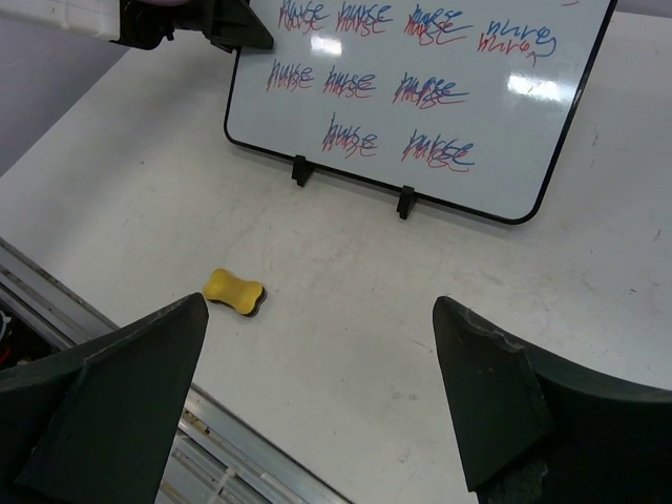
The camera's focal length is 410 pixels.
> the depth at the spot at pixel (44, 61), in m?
About 0.728 m.
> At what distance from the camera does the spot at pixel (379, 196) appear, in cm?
About 50.6 cm.
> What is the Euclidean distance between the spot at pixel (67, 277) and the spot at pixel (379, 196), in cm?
About 44.1 cm.
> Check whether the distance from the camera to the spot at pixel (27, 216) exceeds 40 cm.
Yes.
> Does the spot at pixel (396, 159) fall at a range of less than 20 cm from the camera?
No.
